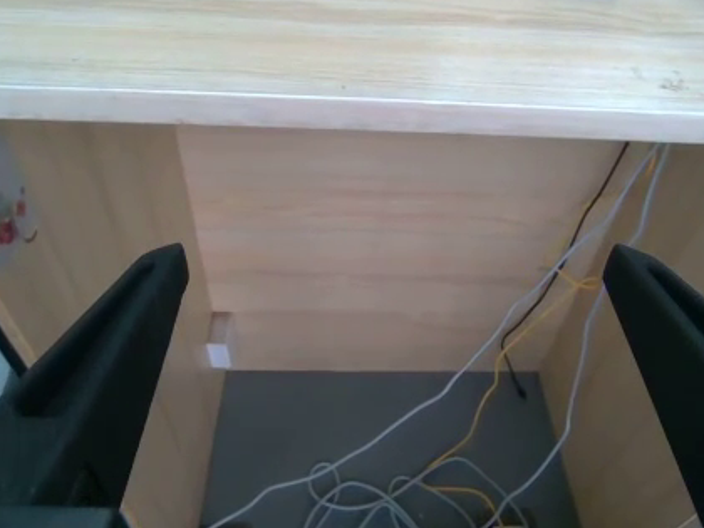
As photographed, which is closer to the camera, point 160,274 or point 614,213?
point 160,274

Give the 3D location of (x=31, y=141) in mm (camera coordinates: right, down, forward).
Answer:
(-258, -98, 448)

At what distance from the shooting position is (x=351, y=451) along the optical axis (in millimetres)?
1145

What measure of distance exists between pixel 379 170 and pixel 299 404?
1.894ft

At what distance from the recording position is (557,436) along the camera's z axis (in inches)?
46.21

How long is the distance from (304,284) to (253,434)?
0.350m

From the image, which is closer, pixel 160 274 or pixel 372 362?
pixel 160 274

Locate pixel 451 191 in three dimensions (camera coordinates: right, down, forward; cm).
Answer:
(16.7, -12.0, 93.2)

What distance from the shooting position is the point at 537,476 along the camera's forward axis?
112.2cm

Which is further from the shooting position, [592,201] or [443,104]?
[592,201]

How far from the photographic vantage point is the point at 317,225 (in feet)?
3.203

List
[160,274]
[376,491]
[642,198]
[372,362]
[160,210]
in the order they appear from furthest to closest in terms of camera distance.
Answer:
[372,362] > [376,491] > [642,198] > [160,210] > [160,274]

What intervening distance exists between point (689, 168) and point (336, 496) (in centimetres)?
84.7

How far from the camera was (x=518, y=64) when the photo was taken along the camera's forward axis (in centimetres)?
33.4

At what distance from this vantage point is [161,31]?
13.38 inches

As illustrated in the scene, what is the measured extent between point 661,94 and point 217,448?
105.1 cm

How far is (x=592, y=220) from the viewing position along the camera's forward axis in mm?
972

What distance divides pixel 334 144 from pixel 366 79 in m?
0.566

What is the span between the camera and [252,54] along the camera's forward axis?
0.324 m

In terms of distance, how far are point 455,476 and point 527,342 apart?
1.087ft

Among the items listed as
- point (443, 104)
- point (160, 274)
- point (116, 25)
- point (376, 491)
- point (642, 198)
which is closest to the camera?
point (160, 274)

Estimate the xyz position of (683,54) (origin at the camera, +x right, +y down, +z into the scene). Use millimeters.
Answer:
(216, -137, 361)

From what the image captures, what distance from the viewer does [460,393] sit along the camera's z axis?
1.241m
